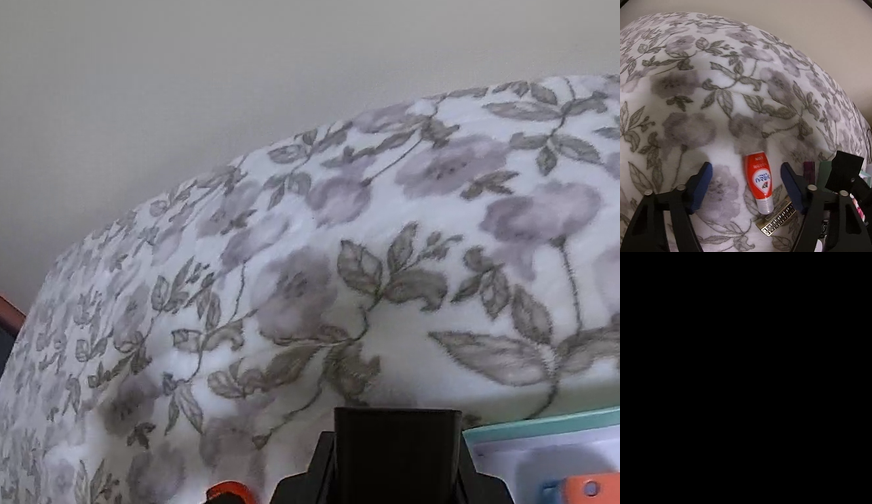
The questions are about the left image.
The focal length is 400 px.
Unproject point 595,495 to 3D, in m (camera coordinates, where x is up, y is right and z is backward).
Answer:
(-0.073, 0.088, -0.085)

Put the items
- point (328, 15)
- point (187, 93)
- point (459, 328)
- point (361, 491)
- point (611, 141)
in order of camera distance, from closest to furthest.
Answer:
1. point (361, 491)
2. point (459, 328)
3. point (611, 141)
4. point (328, 15)
5. point (187, 93)

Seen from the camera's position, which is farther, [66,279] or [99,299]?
[66,279]

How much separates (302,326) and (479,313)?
0.101 metres

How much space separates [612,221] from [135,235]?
0.505m

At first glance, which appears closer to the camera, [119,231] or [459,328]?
[459,328]

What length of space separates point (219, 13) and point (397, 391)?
37.6cm

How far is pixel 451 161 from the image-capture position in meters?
0.256

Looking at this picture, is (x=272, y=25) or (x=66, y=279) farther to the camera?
(x=66, y=279)

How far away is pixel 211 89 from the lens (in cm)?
41.5

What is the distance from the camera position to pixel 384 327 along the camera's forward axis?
7.92 inches

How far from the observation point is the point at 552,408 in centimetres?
12.8

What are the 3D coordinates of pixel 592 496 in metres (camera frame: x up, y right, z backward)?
(-0.074, 0.087, -0.085)

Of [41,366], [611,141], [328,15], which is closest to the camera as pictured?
[611,141]

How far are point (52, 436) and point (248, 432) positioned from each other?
0.986 ft

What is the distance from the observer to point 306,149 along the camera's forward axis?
373mm

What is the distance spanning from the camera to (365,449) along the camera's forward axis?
83mm

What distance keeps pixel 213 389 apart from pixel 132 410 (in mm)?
95

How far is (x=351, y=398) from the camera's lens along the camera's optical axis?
18.1 cm

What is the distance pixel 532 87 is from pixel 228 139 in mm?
327

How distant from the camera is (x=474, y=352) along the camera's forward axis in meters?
0.158

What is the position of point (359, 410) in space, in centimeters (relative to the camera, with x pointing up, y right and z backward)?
(-3.6, 1.1, -8.7)

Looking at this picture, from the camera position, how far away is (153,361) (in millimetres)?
299
